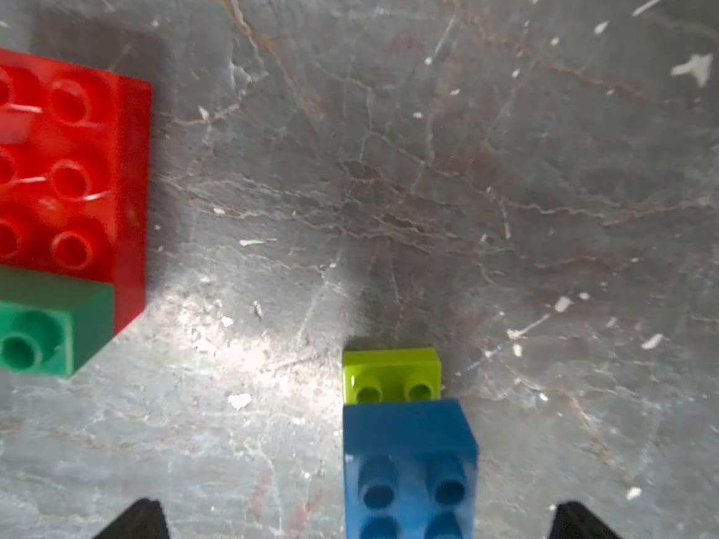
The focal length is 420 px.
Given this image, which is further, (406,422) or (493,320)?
(493,320)

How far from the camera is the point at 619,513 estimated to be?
16.4 cm

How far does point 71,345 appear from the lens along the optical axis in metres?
0.097

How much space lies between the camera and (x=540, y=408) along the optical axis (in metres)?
0.149

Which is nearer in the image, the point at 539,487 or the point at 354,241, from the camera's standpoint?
the point at 354,241

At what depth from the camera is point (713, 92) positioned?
122 mm

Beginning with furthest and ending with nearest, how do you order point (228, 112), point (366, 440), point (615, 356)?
point (615, 356), point (228, 112), point (366, 440)

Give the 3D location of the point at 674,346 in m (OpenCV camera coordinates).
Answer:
(0.111, 0.025, 0.144)

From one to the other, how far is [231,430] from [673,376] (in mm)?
159

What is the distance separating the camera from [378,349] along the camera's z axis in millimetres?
140

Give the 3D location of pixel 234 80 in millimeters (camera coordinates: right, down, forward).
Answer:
(-34, -48, 117)

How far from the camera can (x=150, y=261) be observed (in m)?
0.130

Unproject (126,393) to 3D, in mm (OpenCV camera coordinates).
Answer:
(-78, 39, 142)

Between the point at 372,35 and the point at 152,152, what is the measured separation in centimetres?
6.9

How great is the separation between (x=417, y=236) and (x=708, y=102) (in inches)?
3.64

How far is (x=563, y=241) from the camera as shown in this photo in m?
0.132

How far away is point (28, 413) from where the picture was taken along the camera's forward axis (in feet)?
0.468

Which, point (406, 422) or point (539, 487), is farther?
point (539, 487)

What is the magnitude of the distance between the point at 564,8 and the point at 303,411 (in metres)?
0.139

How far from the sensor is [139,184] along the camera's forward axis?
11.8 centimetres

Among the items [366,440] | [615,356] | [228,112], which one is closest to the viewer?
[366,440]

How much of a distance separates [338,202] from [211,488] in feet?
0.357

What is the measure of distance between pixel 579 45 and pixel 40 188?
145 mm
